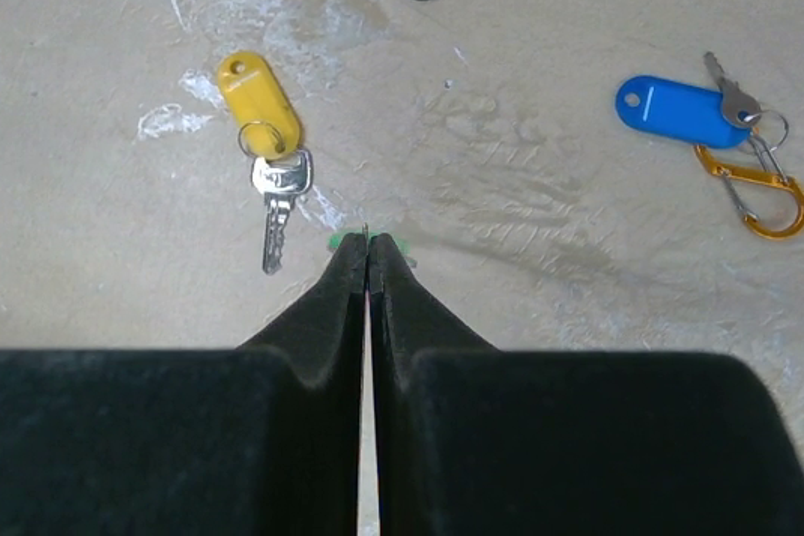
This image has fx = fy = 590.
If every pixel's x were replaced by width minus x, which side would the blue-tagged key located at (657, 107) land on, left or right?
left

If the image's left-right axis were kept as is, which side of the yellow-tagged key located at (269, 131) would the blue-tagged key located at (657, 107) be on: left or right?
right

